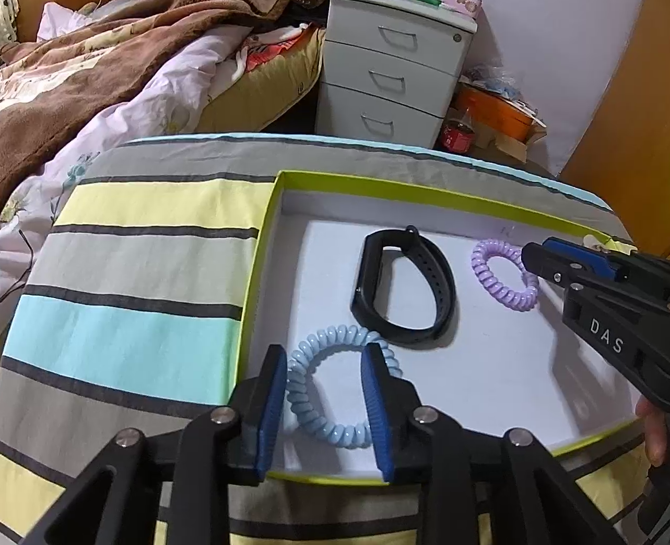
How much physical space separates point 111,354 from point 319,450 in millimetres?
112

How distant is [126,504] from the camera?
42 mm

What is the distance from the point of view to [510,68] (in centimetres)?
93.4

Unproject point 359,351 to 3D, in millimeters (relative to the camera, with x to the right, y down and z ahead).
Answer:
(12, 38, 151)

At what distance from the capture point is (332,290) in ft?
0.555

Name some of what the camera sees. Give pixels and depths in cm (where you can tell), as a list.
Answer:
- black smart band [402,287]
- green-rimmed white tray [269,235]: 16.2 cm
- striped cloth [128,329]: 13.9 cm
- white nightstand [395,73]: 75.8 cm
- brown blanket [66,83]
- light blue coil bracelet [327,429]

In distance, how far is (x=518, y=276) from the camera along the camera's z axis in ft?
0.642

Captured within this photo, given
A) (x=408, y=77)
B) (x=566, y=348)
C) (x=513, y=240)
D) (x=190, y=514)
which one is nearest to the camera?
(x=190, y=514)

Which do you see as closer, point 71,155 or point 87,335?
point 87,335

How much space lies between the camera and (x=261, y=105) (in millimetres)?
679

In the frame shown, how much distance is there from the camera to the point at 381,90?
81.3cm

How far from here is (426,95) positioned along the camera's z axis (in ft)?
2.552

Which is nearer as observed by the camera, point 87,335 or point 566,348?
point 87,335

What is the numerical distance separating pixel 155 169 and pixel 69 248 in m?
0.090

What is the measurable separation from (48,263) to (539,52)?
146.3cm

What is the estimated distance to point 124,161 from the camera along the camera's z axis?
0.212m

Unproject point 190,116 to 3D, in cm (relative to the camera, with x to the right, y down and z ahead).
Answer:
(-23.2, -25.2, 43.8)

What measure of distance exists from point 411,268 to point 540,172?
1431mm
